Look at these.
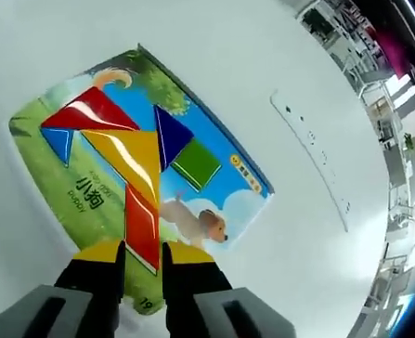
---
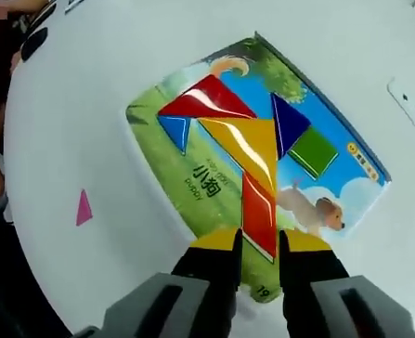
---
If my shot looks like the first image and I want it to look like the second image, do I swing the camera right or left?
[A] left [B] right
A
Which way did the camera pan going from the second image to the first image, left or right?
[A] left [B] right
B
